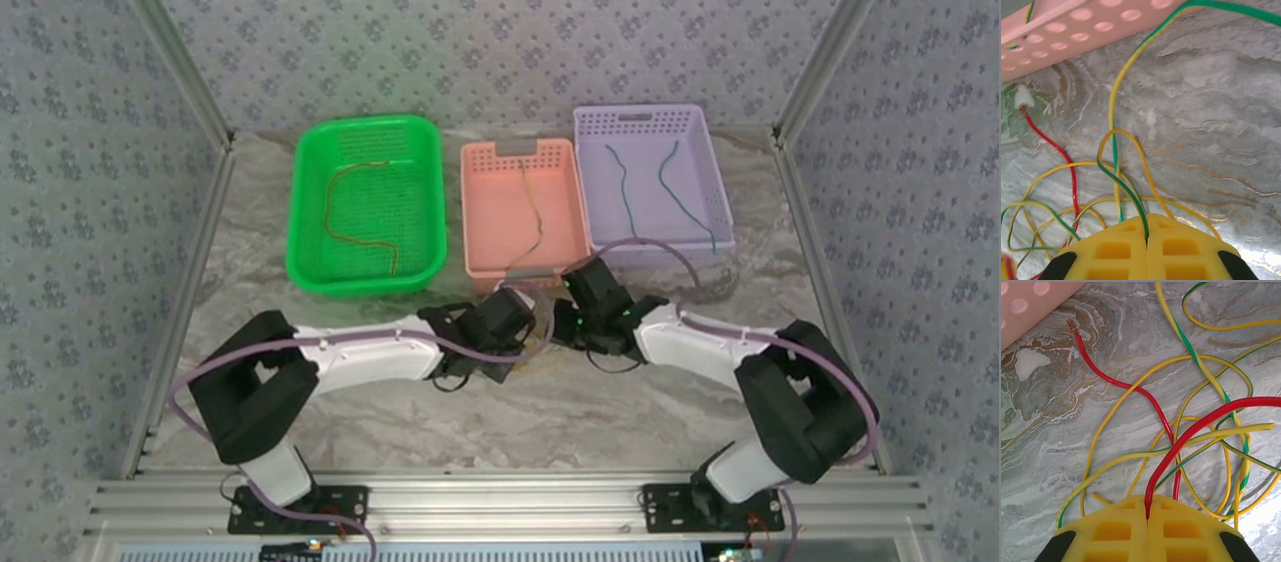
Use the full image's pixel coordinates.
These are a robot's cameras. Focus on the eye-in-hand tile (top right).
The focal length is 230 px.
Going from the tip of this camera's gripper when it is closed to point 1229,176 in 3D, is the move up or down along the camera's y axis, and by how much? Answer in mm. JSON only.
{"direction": "up", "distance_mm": 18}

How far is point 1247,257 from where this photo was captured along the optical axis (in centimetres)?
10.5

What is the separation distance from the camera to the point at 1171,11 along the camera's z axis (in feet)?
0.327

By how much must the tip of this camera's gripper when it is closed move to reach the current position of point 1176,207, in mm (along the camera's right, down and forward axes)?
(17, 0, 26)

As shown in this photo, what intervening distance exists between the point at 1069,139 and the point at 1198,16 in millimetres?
104

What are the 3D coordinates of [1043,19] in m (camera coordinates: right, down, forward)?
(-0.035, -0.044, 0.083)

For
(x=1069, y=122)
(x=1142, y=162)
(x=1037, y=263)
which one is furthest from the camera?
(x=1037, y=263)

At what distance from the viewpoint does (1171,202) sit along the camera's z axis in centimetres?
11.9

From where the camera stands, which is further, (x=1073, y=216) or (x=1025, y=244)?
(x=1025, y=244)

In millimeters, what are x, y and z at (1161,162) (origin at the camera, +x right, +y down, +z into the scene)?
(11, 12, 122)

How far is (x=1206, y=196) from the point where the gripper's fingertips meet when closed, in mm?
36

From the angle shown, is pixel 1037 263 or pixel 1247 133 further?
pixel 1037 263

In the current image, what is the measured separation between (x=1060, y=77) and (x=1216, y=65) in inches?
3.88

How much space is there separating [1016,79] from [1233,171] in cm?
16.2

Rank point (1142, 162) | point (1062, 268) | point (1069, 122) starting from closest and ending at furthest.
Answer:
1. point (1062, 268)
2. point (1142, 162)
3. point (1069, 122)

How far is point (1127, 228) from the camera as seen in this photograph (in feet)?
0.263

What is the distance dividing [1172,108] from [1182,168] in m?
0.032

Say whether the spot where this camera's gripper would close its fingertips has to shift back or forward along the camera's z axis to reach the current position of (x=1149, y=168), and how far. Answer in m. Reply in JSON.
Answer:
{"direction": "forward", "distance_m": 0.032}

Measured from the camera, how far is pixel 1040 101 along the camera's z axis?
160 mm

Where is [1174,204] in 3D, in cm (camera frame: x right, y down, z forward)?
(1.8, 3.4, 11.9)

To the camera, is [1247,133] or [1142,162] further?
[1142,162]

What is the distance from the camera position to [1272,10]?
9.4 centimetres

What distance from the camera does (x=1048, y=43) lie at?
111mm

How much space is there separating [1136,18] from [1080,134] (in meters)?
0.076

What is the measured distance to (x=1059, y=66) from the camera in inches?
5.89

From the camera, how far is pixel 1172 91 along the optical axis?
11.6cm
